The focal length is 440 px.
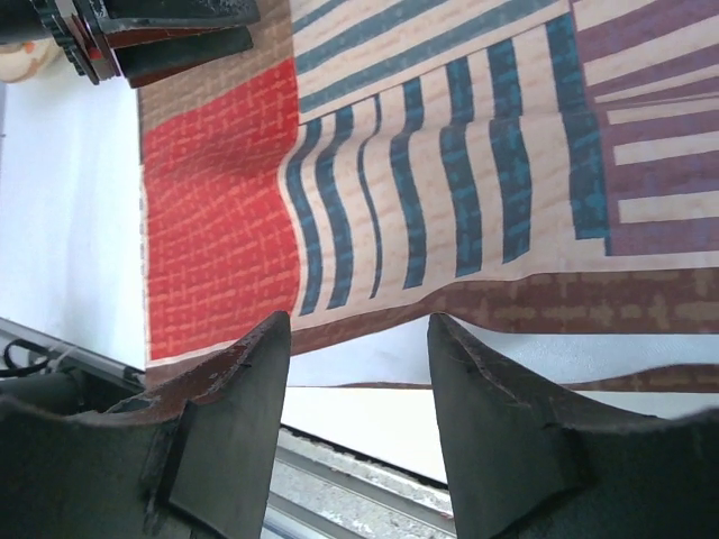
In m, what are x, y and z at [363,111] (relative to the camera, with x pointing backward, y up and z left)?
(-0.239, 0.086, 0.000)

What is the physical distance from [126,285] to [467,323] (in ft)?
0.948

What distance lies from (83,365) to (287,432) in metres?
0.230

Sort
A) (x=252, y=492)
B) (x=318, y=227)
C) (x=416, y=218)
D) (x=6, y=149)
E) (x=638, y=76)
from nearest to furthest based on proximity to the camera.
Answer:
(x=252, y=492)
(x=638, y=76)
(x=416, y=218)
(x=318, y=227)
(x=6, y=149)

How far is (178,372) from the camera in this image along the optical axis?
31.5cm

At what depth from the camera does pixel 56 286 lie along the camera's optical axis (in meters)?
0.426

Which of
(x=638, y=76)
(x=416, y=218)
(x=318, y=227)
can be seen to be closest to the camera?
(x=638, y=76)

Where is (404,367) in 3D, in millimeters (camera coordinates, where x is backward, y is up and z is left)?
(-221, -50, -21)

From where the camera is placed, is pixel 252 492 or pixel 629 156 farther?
pixel 629 156

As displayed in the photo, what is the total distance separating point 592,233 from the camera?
0.583 feet

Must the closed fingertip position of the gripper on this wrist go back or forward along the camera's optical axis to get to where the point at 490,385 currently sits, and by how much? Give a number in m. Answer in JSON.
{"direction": "back", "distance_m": 0.065}

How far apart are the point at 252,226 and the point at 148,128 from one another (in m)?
0.148

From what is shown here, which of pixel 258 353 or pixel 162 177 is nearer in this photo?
pixel 258 353

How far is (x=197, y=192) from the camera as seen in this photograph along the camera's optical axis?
314 millimetres

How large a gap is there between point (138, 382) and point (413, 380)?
0.775 ft

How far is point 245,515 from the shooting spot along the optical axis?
89mm

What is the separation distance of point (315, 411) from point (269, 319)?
138 millimetres

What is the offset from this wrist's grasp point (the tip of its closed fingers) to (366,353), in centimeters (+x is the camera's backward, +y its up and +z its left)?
(-8.4, -2.8, -0.4)

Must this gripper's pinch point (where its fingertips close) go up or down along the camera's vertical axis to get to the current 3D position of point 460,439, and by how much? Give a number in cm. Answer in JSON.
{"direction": "down", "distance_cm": 2.2}

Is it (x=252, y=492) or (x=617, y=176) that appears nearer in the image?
(x=252, y=492)

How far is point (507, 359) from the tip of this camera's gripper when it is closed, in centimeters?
6.1

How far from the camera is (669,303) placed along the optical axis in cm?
16.3

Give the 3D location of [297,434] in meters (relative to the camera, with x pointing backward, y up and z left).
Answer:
(-0.258, -0.097, 0.039)

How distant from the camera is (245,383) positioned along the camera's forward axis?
0.290 ft

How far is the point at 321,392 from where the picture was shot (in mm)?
249

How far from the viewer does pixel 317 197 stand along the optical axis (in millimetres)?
253

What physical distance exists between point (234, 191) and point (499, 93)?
0.177 meters
